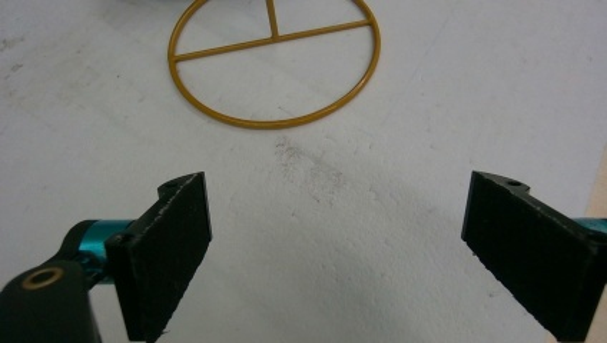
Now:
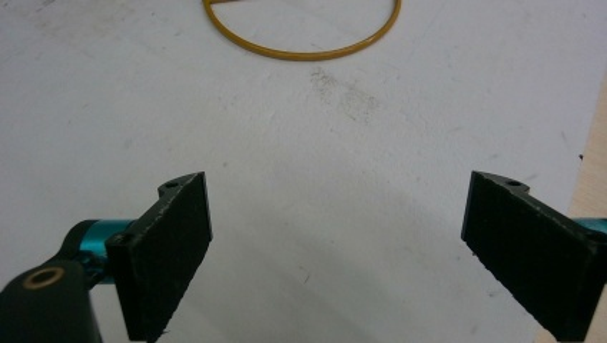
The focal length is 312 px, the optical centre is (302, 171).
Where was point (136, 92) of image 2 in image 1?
[95, 171]
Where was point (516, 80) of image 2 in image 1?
[504, 146]
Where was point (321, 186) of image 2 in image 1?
[276, 284]
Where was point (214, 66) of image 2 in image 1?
[175, 138]
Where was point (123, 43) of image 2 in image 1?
[86, 113]
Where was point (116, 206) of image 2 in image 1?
hidden
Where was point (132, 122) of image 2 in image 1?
[89, 207]
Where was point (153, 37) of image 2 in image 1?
[117, 105]
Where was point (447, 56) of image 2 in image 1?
[427, 117]
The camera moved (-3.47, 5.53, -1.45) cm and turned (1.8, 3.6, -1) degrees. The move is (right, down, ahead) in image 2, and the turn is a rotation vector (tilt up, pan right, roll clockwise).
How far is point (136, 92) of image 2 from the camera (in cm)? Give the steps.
Same point in image 1: (95, 171)
Lens distortion: small
Corrected for the turn = (95, 171) rotated by (-1.8, -3.6, 1) degrees = (65, 177)
Shift in y = 177 - 92 = 85 px
Pixels from centre = 177 - 171 = 6 px
Depth = (focal length * move down - pixels from centre * move ahead) / shift = (312 * 5.53 - 6 * (-1.45)) / 85 = (1725.36 - (-8.7)) / 85 = 1734.06 / 85 = 20.4 cm
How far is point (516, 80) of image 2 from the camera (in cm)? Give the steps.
Same point in image 1: (504, 146)
Lens distortion: small
Corrected for the turn = (504, 146) rotated by (-1.8, -3.6, 1) degrees = (477, 160)
Shift in y = 160 - 80 = 80 px
Pixels from centre = 160 - 171 = -11 px
Depth = (focal length * move down - pixels from centre * move ahead) / shift = (312 * 5.53 - (-11) * (-1.45)) / 80 = (1725.36 - 15.95) / 80 = 1709.41 / 80 = 21.4 cm
